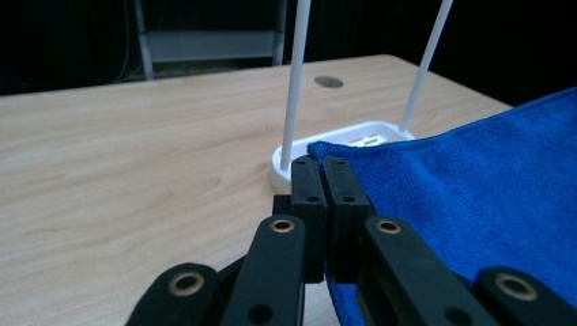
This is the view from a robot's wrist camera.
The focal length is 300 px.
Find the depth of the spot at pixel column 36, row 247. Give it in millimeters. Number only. 197
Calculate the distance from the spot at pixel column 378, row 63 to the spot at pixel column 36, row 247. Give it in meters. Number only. 0.610
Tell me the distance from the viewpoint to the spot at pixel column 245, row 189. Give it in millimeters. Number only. 265
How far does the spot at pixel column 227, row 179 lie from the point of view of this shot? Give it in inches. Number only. 10.7
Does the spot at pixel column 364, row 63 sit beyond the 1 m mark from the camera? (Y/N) N
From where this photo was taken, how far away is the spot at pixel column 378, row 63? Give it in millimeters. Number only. 613
